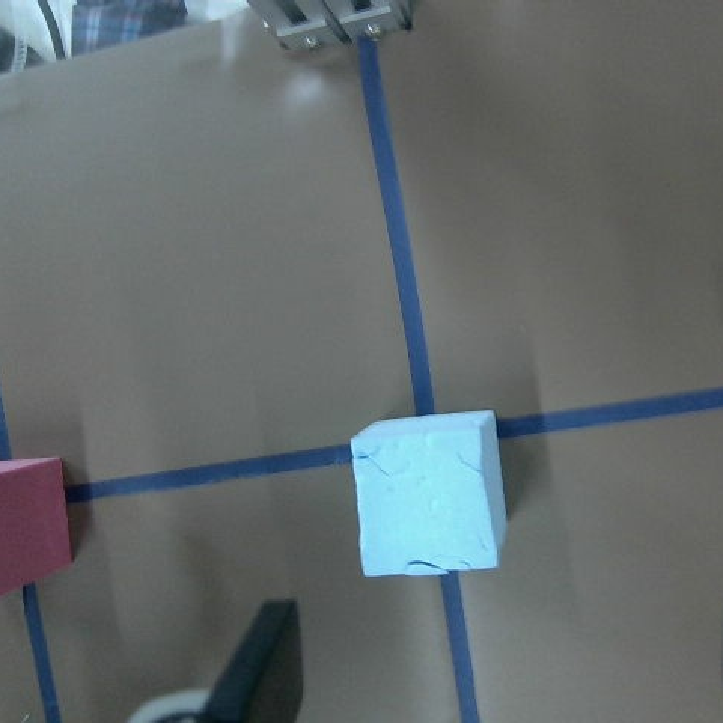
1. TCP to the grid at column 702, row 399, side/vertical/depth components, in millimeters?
Right by 105 millimetres, then up by 20 millimetres, then forward by 179 millimetres
